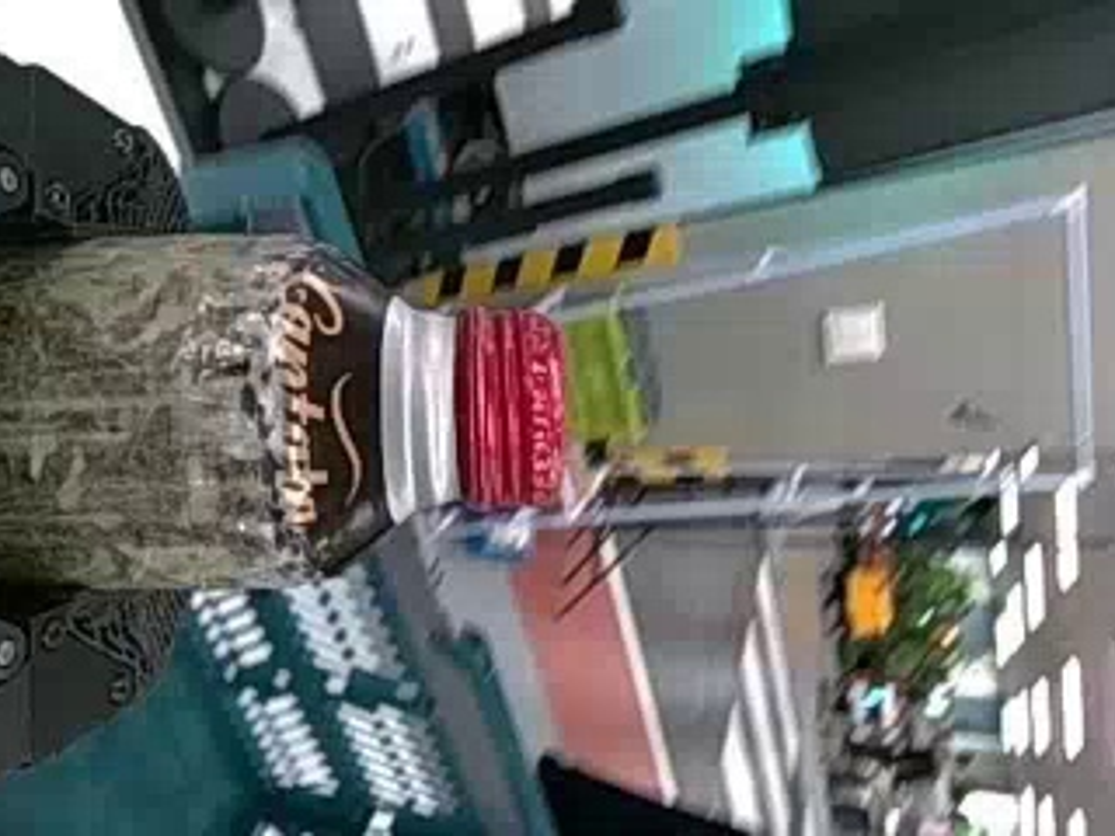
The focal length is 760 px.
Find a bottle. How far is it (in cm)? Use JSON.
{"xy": [155, 412], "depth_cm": 12.4}
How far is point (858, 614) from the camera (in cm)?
319.0
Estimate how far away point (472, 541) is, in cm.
234.7
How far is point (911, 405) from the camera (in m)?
1.865
